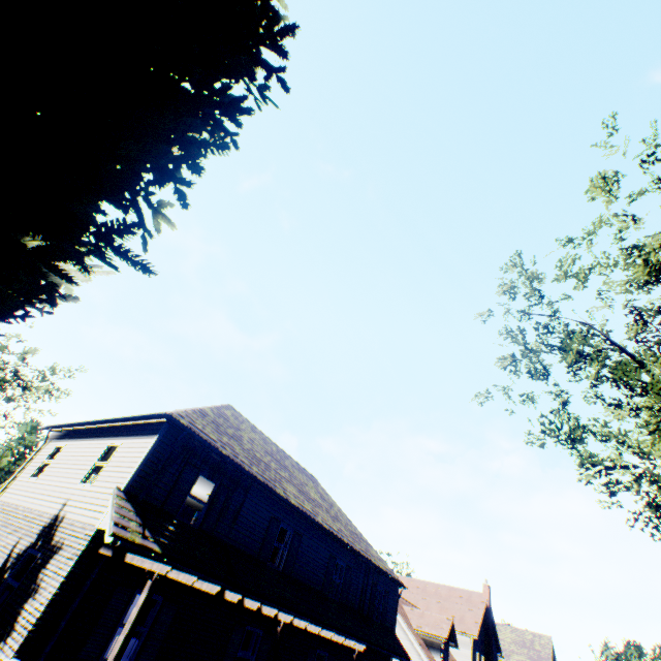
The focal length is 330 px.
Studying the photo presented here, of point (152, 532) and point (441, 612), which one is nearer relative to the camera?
point (152, 532)

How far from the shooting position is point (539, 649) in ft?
141

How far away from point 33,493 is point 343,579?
14.7 meters

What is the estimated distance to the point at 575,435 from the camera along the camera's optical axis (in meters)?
14.0

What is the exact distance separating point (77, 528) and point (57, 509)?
7.30 ft

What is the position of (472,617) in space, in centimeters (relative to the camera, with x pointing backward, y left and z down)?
(-3362, -1445, 2916)

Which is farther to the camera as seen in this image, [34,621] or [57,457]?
[57,457]

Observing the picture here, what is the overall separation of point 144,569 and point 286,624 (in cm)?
456

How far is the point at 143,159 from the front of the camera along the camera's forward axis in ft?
3.60

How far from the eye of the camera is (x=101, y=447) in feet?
41.2

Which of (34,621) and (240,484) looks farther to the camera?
(240,484)

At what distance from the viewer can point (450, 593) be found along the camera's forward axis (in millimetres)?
37688

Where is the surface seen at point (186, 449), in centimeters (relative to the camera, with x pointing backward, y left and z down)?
(-1168, 509, 422)

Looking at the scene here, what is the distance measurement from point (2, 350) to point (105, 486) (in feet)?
138

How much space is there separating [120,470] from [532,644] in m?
59.8

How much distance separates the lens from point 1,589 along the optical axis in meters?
9.50

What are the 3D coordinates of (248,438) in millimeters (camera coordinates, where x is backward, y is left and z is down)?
(-17297, 4297, 5649)

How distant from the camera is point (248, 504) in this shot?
1340 centimetres

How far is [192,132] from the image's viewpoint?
1.74m

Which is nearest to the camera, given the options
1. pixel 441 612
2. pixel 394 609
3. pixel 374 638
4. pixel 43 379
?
pixel 374 638

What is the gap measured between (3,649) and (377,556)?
1923 centimetres

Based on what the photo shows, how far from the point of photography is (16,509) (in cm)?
1260

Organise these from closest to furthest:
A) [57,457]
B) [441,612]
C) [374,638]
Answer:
[57,457]
[374,638]
[441,612]
